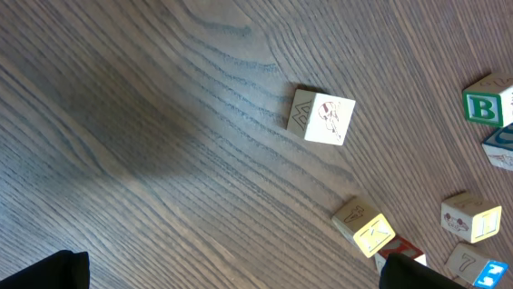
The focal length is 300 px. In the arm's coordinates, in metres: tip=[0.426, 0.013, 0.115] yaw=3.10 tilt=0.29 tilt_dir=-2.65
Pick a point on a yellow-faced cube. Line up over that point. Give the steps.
Yellow-faced cube: at (362, 225)
Going straight down, the gripper lands at: (179, 160)
Offset right in the image ≈ 0.135 m
Offset up in the image ≈ -0.050 m
Image right, in the arm's axes = (cos(yaw), sin(yaw)) = (cos(3.10), sin(3.10)) = (-0.999, 0.042)
Image up, in the arm's axes = (-sin(yaw), cos(yaw)) = (-0.042, -0.999)
Move = offset right × image right + offset up × image up = 0.135 × (-0.999, 0.042) + (-0.050) × (-0.042, -0.999) = (-0.133, 0.056) m
Target = tip + move = (0.426, 0.013) + (-0.133, 0.056) = (0.293, 0.069) m
Length of the move = √((-0.133)² + 0.056²) = 0.144 m
Lined up before the move (within 0.02 m)? 0.144 ≥ 0.02, so no
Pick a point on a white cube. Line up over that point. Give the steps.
White cube: at (320, 116)
Going straight down, the gripper lands at: (179, 160)
Offset right in the image ≈ 0.087 m
Offset up in the image ≈ 0.034 m
Image right, in the arm's axes = (cos(yaw), sin(yaw)) = (cos(3.10), sin(3.10)) = (-0.999, 0.042)
Image up, in the arm's axes = (-sin(yaw), cos(yaw)) = (-0.042, -0.999)
Move = offset right × image right + offset up × image up = 0.087 × (-0.999, 0.042) + 0.034 × (-0.042, -0.999) = (-0.088, -0.030) m
Target = tip + move = (0.426, 0.013) + (-0.088, -0.030) = (0.338, -0.017) m
Length of the move = √((-0.088)² + (-0.030)²) = 0.093 m
Lined up before the move (within 0.02 m)? 0.093 ≥ 0.02, so no
